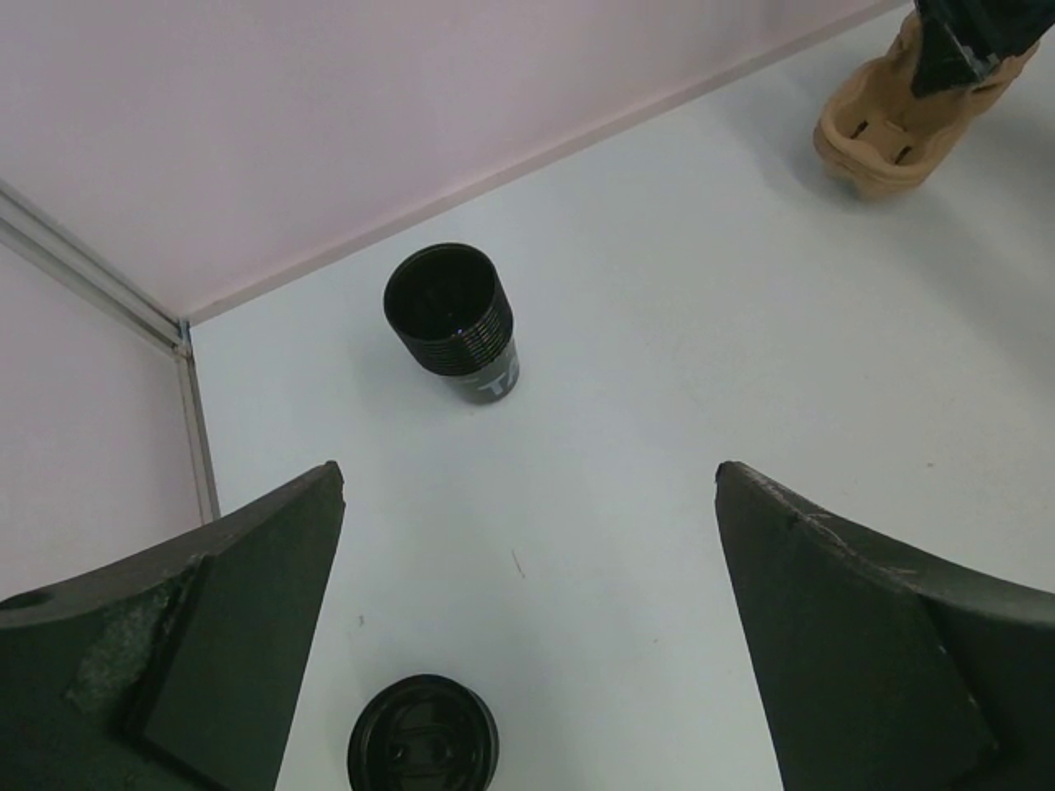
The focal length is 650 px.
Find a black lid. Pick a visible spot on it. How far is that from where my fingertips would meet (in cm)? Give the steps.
Where the fingertips would meet: at (525, 477), depth ≈ 14.9 cm
Black lid: at (426, 734), depth ≈ 42.5 cm
Ahead = object depth - fingertip depth = 42.5 - 14.9 = 27.6 cm
Right of the fingertips ≈ -6.9 cm
Down from the fingertips ≈ 20.4 cm
Total distance = √(ahead² + right² + down²) = √(27.6² + (-6.9)² + 20.4²) = 35.0 cm
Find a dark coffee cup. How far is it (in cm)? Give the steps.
Position in the image: (449, 312)
Edges: (406, 345), (509, 306)
Apparent span = √((509 - 406)² + (345 - 306)²) = 110 px
Real span ≈ 8.3 cm
Distance from the camera = focal length · real span / apparent span = 650 · 8.3 / 110 = 49.0 cm
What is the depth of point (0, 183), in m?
0.53
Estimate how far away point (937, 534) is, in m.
0.48
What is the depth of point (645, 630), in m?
0.49
